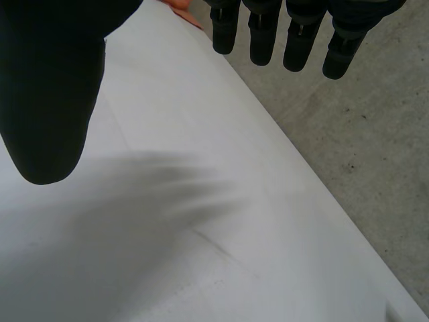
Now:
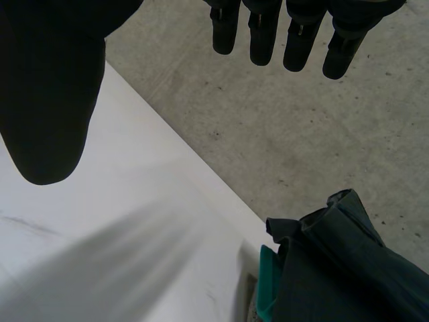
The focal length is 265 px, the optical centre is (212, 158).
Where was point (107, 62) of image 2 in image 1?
[242, 81]
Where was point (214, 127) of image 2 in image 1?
[350, 158]
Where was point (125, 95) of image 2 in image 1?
[259, 114]
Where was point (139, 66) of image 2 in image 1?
[274, 86]
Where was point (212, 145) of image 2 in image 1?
[344, 178]
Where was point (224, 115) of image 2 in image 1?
[365, 147]
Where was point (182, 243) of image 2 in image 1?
[331, 291]
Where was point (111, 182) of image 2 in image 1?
[264, 206]
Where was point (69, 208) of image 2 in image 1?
[237, 230]
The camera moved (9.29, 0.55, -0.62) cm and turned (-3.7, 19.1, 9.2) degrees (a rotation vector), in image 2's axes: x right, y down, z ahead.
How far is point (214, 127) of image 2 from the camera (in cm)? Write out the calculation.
Same point in image 1: (350, 158)
Lens distortion: small
Without the rotation = (350, 158) rotated by (3.7, -19.1, -9.2) degrees = (249, 128)
Parallax in x = 249 - 214 = 35 px
Pixels from centre = 249 - 212 = 37 px
Depth = (focal length * move right - pixels from centre * move ahead) / parallax = (265 * 9.29 - 37 * (-0.62)) / 35 = (2461.85 - (-22.94)) / 35 = 2484.79 / 35 = 71.0 cm
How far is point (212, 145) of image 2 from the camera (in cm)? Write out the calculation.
Same point in image 1: (344, 178)
Lens distortion: small
Without the rotation = (344, 178) rotated by (3.7, -19.1, -9.2) degrees = (247, 147)
Parallax in x = 247 - 212 = 35 px
Pixels from centre = 247 - 212 = 35 px
Depth = (focal length * move right - pixels from centre * move ahead) / parallax = (265 * 9.29 - 35 * (-0.62)) / 35 = (2461.85 - (-21.7)) / 35 = 2483.55 / 35 = 71.0 cm
